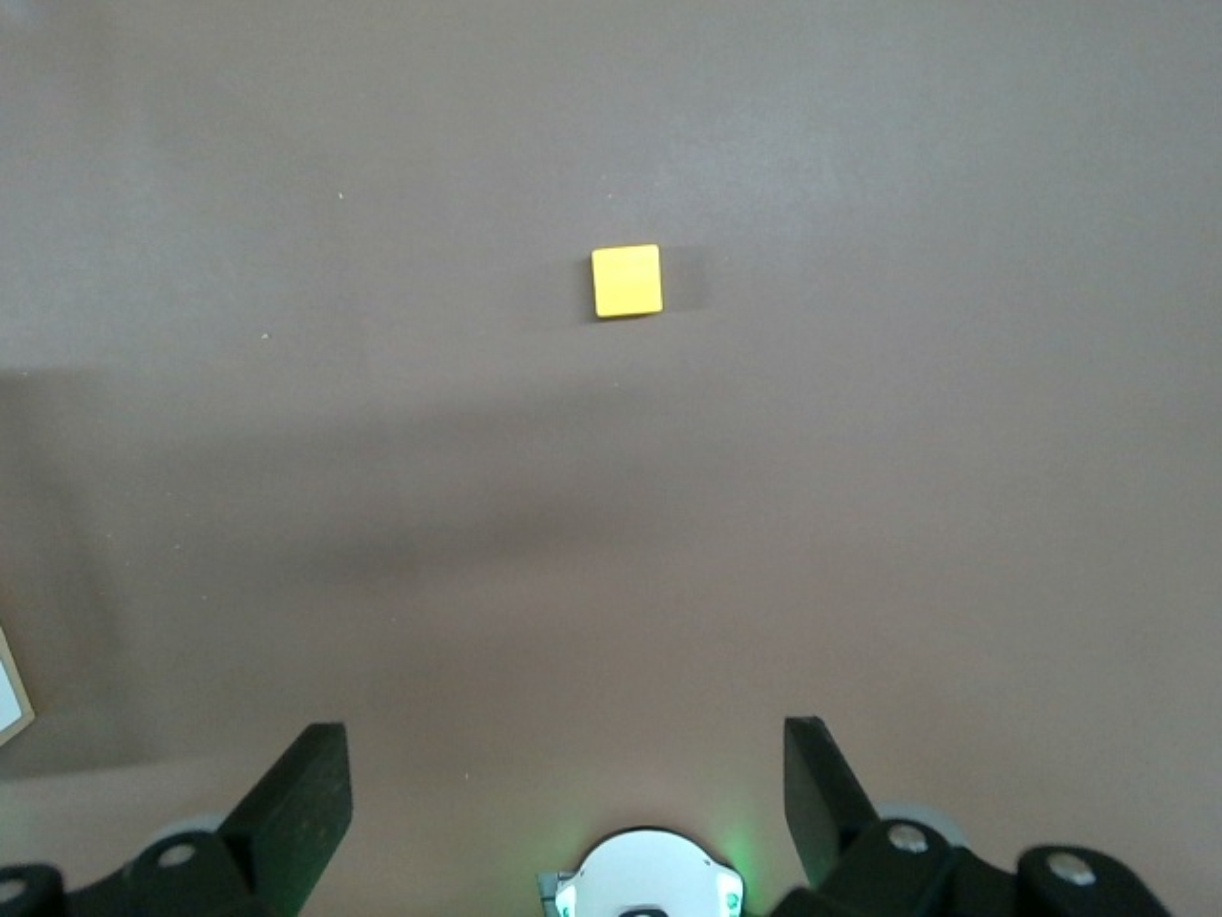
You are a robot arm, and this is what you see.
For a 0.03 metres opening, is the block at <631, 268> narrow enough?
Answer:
Nope.
